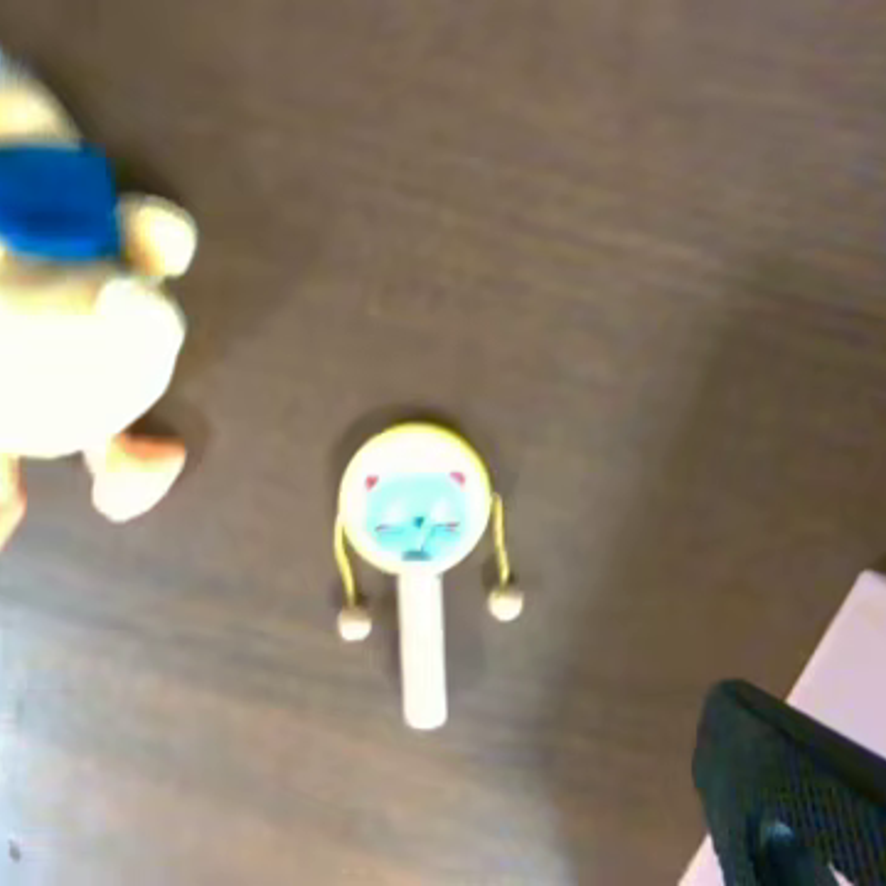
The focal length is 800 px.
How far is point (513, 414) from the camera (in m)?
0.272
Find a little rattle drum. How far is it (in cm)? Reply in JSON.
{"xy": [417, 503], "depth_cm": 27.0}
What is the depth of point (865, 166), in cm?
24.3
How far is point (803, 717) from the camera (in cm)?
8.0
